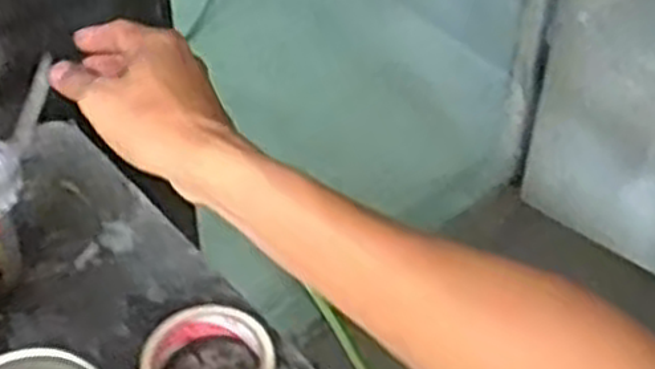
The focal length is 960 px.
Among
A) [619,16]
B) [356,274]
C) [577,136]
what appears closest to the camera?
[356,274]

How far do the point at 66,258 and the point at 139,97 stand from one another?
339mm

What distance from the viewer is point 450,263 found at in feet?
1.38

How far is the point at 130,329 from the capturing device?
0.74 meters

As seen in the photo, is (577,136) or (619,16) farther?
(577,136)

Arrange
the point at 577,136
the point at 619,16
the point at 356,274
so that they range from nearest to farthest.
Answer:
the point at 356,274 → the point at 619,16 → the point at 577,136

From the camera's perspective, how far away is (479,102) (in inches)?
81.95

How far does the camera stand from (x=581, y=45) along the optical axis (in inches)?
59.45

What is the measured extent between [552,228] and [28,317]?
123.9 cm

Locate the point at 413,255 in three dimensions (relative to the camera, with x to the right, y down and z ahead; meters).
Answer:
(0.038, 0.031, 0.429)

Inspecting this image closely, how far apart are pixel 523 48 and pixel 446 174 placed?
33.0 cm

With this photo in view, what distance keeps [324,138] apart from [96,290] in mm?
1229

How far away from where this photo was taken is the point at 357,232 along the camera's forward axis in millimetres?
440

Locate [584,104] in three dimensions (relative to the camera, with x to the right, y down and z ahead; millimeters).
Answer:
(420, -132, 1569)

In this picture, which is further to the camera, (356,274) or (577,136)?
(577,136)

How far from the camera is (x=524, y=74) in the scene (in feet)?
5.47

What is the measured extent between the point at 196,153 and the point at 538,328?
0.594 ft

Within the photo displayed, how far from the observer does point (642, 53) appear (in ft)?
4.72

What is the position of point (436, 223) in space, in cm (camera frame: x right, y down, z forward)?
(21.4, 7.6, 189.0)

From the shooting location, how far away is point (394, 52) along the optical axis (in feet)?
7.04

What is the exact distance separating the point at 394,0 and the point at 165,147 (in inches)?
67.26

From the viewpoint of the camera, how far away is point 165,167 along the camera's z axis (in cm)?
48.0
